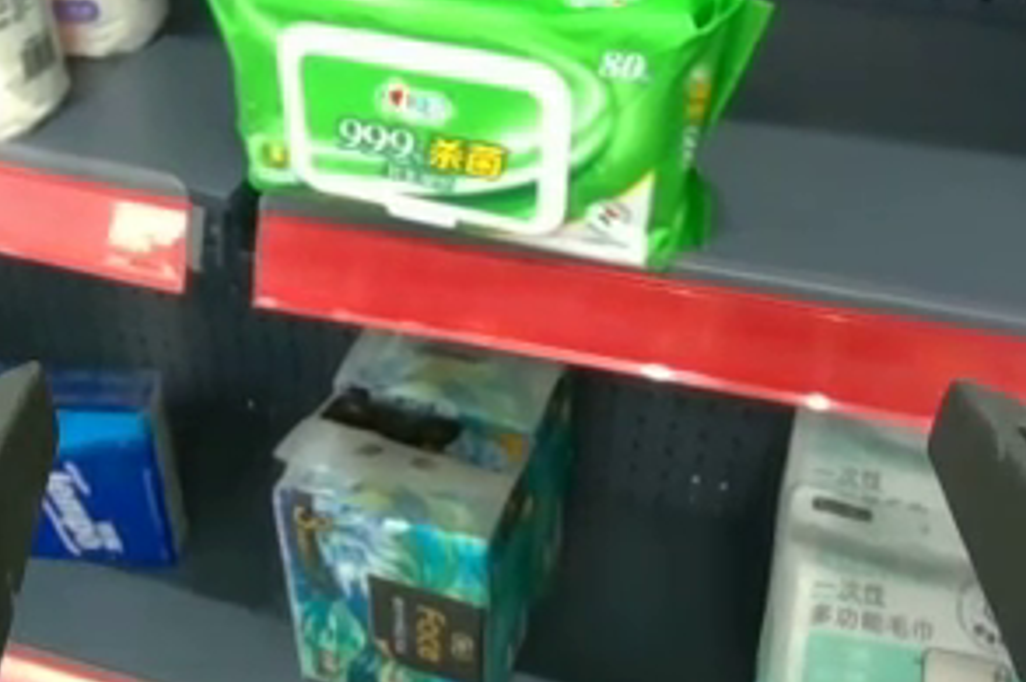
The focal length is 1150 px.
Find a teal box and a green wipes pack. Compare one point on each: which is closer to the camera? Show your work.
Teal box: at (418, 519), depth: about 69.9 cm
Green wipes pack: at (470, 78), depth: about 43.3 cm
Depths: 43.3 < 69.9
Closer to the camera: green wipes pack
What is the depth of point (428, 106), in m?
0.449
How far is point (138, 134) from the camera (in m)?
0.576
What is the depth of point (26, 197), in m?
0.572
